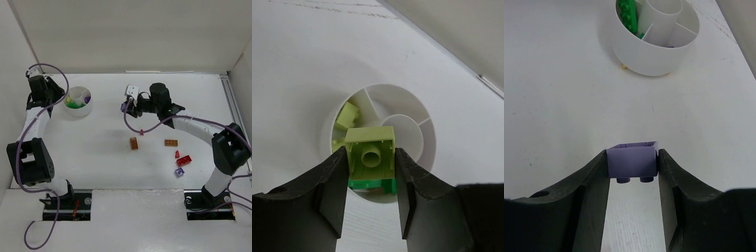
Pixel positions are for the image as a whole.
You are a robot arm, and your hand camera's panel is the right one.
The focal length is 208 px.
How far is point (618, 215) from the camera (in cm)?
29.7
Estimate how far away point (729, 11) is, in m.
0.563
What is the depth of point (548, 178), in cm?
29.1
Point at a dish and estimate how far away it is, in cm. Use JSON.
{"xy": [653, 55], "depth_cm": 32.7}
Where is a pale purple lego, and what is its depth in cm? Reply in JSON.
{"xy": [632, 160], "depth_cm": 13.0}
